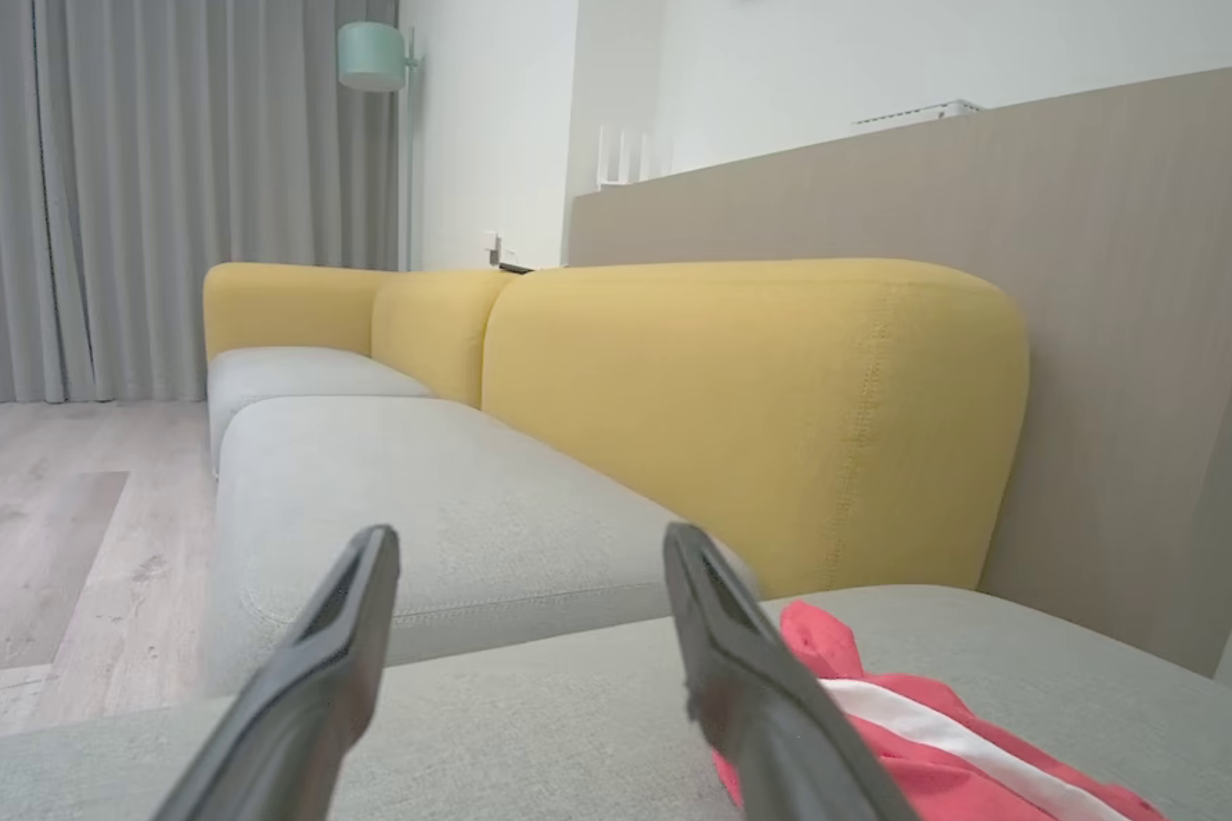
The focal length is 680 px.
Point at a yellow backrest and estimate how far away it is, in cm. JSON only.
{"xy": [786, 395], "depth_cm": 81.1}
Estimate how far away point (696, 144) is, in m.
1.789
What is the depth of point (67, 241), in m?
2.958
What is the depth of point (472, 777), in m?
0.326
